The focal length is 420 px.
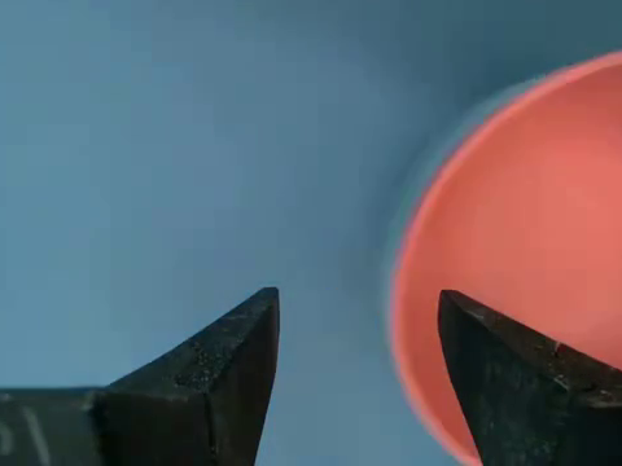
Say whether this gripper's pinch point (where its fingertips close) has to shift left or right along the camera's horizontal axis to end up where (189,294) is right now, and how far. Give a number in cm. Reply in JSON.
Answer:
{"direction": "left", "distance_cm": 7.1}

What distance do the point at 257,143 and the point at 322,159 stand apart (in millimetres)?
30

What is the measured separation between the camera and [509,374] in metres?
0.071

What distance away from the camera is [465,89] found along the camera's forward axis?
0.177 metres

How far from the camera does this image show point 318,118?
7.28 inches

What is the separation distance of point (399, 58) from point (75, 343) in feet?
0.684

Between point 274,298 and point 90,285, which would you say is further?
point 90,285

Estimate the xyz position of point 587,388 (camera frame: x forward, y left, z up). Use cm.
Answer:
(5.6, -3.8, -2.2)

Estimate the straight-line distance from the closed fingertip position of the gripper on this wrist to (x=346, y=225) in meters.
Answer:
0.086

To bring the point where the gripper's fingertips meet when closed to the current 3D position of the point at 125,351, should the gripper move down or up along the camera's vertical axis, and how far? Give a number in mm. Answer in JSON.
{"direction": "down", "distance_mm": 41}

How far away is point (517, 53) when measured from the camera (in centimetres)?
17.2

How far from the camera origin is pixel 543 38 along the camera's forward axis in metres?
0.169

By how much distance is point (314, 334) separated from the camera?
20.3cm

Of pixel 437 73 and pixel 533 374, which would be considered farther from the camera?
pixel 437 73

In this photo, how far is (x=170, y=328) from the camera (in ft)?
0.681

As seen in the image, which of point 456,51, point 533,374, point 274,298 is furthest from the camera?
point 456,51

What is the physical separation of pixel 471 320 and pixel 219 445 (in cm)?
5.3

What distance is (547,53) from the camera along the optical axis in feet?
0.556

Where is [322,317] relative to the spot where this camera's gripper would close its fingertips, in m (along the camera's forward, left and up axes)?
(0.092, 0.008, -0.022)

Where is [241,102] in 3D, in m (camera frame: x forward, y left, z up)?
(0.185, 0.030, 0.057)

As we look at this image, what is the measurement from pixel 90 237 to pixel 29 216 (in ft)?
0.102

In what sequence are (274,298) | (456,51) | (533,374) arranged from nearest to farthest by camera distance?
1. (533,374)
2. (274,298)
3. (456,51)

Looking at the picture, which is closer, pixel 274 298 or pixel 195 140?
pixel 274 298

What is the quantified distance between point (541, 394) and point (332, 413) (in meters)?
0.163

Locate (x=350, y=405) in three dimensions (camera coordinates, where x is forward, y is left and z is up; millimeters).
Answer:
(208, -20, -87)

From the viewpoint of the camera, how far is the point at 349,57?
17.8cm

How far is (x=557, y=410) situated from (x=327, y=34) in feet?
0.536
